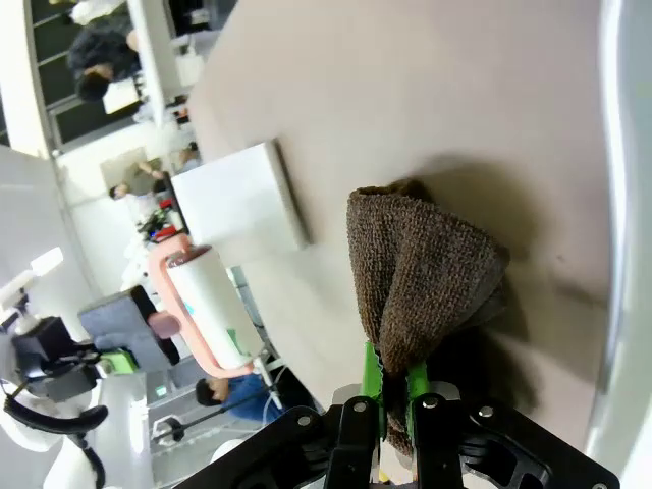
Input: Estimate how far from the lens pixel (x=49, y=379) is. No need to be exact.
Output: 1 foot
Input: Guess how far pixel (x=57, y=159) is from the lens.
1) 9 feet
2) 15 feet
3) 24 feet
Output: 2
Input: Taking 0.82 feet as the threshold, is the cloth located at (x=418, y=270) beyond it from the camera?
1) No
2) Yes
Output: 1
